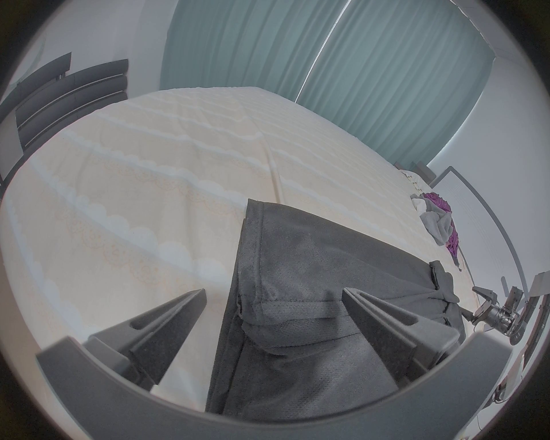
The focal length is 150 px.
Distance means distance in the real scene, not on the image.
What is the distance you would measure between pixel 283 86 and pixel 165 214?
5.191ft

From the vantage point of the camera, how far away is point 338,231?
0.165 meters

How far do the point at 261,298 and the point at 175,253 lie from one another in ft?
0.225

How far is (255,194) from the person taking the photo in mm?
161

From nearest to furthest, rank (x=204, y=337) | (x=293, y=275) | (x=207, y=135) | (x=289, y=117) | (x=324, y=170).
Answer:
(x=204, y=337), (x=293, y=275), (x=207, y=135), (x=324, y=170), (x=289, y=117)

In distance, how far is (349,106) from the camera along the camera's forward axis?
1.113 metres

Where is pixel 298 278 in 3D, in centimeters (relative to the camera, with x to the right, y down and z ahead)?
(1.9, 4.6, 11.3)

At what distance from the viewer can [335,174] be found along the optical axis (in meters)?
0.290

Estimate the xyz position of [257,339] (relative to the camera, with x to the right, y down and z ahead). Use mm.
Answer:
(-10, 72, 75)

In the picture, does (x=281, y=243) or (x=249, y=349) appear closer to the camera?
(x=249, y=349)

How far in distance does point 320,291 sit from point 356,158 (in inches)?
21.21

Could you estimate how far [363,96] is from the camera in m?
1.009

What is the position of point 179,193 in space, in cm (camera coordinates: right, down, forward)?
(-8.9, -2.5, 12.3)

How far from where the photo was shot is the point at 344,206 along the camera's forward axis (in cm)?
22.3

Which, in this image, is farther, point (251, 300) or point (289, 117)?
point (289, 117)

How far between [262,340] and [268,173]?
180 mm

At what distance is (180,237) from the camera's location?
101 mm

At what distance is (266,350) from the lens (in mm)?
72

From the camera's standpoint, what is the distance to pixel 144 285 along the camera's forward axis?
0.236ft

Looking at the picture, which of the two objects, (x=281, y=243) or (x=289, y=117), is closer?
(x=281, y=243)

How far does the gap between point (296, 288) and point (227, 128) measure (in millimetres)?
282

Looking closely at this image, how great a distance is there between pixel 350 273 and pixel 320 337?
73 millimetres

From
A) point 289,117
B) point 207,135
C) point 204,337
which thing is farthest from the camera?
point 289,117
